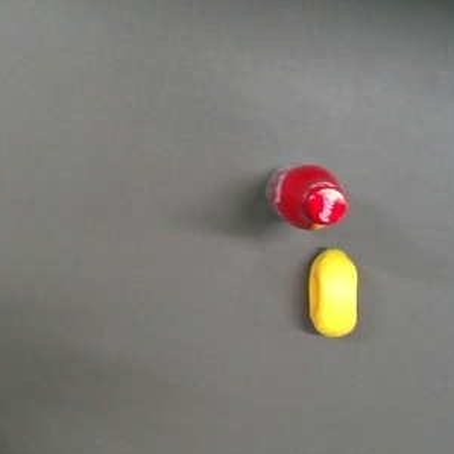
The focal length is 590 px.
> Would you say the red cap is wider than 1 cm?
yes
